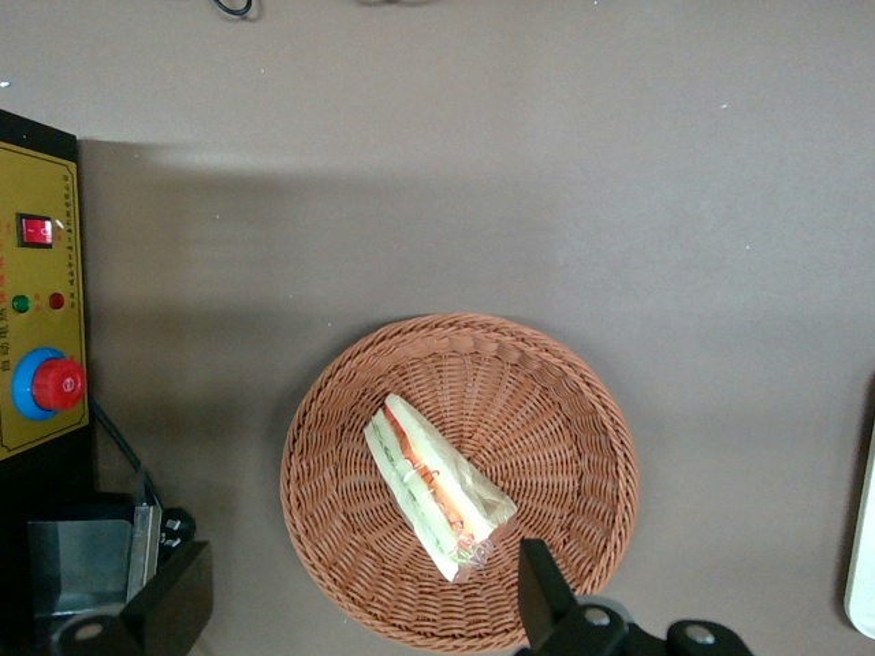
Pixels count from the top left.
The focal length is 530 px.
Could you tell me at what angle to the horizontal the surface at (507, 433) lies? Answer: 3°
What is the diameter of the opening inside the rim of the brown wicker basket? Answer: 10.7 inches
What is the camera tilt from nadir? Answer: 6°
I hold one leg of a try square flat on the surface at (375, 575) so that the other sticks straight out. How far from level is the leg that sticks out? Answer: 33°
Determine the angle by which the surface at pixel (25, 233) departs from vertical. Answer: 1°
